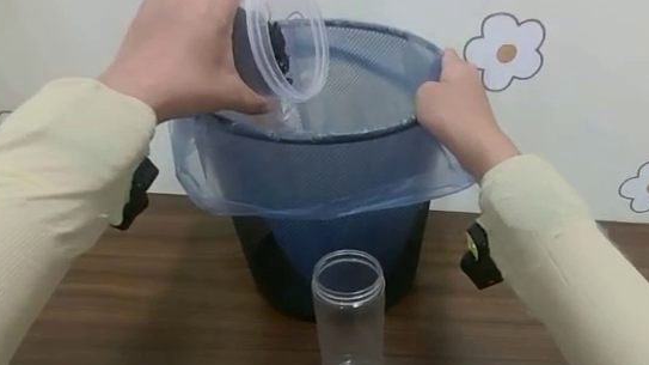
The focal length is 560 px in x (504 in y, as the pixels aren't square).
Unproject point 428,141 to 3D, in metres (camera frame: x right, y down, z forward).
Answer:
(0.085, -0.037, 0.454)

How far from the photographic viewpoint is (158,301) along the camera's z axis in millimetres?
627

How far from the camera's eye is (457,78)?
40.8 cm

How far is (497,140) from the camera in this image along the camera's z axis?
14.57 inches

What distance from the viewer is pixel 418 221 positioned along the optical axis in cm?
58.9

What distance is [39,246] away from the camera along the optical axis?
11.07 inches

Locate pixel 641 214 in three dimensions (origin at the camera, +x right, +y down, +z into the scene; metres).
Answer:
(0.426, 0.043, 0.692)

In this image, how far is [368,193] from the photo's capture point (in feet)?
1.482

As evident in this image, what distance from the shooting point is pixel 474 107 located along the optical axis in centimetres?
38.9

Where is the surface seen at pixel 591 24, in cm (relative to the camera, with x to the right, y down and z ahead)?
(26.9, -17.8, 55.3)

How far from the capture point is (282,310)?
61.6 centimetres

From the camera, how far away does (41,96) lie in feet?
1.058
